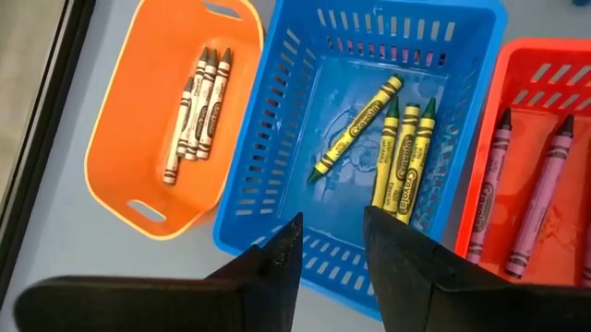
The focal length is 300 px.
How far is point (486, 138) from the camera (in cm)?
12.7
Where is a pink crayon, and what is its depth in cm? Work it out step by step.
Location: (520, 254)
Edge pixels: (512, 276), (571, 115)
Size in pixels = sqrt((571 - 512)**2 + (276 - 115)**2) = 171 px
Actual size ~ 9.1 cm
Depth = focal length * actual size / size in pixels = 300 * 9.1 / 171 = 16.0 cm
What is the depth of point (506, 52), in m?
0.126
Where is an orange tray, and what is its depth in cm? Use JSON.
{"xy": [177, 27], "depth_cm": 22.2}
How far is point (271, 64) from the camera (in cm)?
16.9
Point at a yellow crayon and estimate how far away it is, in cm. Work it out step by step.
Location: (392, 86)
Edge pixels: (308, 182), (400, 76)
Size in pixels = sqrt((400 - 308)**2 + (182 - 76)**2) = 140 px
Actual size ~ 9.0 cm
Depth = focal length * actual size / size in pixels = 300 * 9.0 / 140 = 19.3 cm
